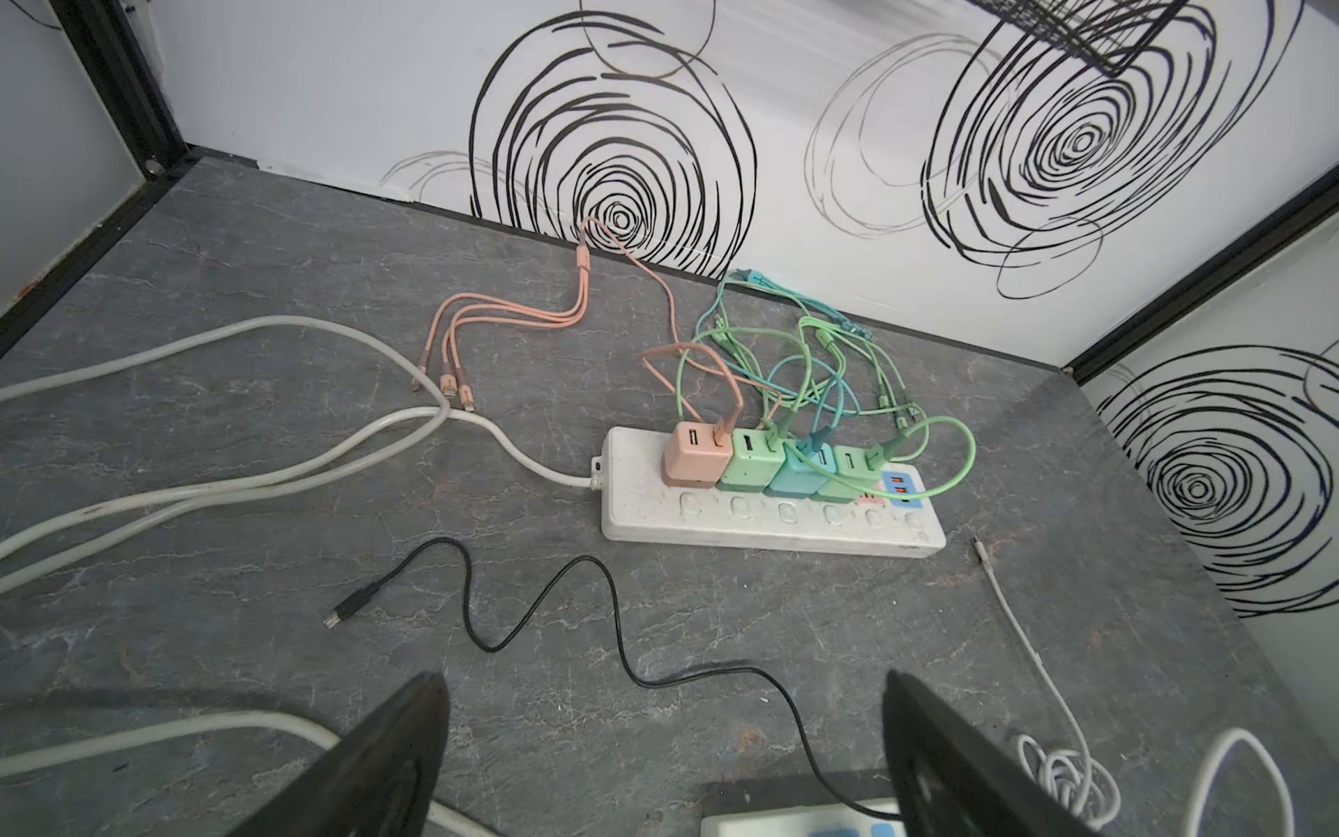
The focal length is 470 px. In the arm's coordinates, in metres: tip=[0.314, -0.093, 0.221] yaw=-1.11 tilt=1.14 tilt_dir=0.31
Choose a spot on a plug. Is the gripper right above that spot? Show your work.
Plug: at (699, 451)
Where the gripper would land: (535, 766)
Error right in the picture ≈ 0.076 m
Error up in the picture ≈ 0.162 m
Picture right, in the arm's axes = (cos(yaw), sin(yaw)) = (cos(-1.11), sin(-1.11)) = (0.445, -0.896)
Picture up, in the arm's axes = (-sin(yaw), cos(yaw)) = (0.896, 0.445)
Move = error right × picture right + error up × picture up = 0.076 × (0.445, -0.896) + 0.162 × (0.896, 0.445) = (0.179, 0.004) m
Target = tip + move = (0.314, -0.093) + (0.179, 0.004) = (0.493, -0.089) m
Length of the move = √(0.179² + 0.004²) = 0.179 m
Lined up (within 0.02 m)? 0.179 ≥ 0.02, so no
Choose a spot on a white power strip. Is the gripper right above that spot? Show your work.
White power strip: at (653, 513)
Where the gripper would land: (535, 766)
Error right in the picture ≈ 0.058 m
Error up in the picture ≈ 0.139 m
Picture right, in the arm's axes = (cos(yaw), sin(yaw)) = (cos(-1.11), sin(-1.11)) = (0.445, -0.896)
Picture up, in the arm's axes = (-sin(yaw), cos(yaw)) = (0.896, 0.445)
Move = error right × picture right + error up × picture up = 0.058 × (0.445, -0.896) + 0.139 × (0.896, 0.445) = (0.150, 0.010) m
Target = tip + move = (0.314, -0.093) + (0.150, 0.010) = (0.464, -0.083) m
Length of the move = √(0.150² + 0.010²) = 0.150 m
Lined up (within 0.02 m)? 0.150 ≥ 0.02, so no
